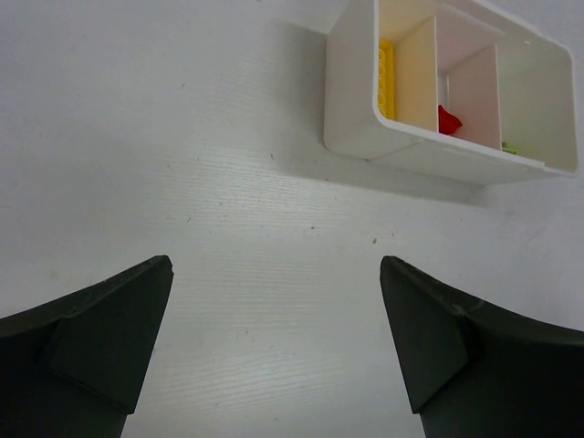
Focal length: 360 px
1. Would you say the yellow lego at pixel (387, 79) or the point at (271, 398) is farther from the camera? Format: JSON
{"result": "yellow lego at pixel (387, 79)"}
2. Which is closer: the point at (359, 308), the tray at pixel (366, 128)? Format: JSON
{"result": "tray at pixel (366, 128)"}
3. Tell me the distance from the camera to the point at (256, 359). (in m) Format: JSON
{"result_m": 0.291}
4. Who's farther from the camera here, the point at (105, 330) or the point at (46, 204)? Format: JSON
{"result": "point at (46, 204)"}
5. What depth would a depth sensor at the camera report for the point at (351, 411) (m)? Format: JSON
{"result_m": 0.324}
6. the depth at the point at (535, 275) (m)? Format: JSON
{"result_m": 0.459}
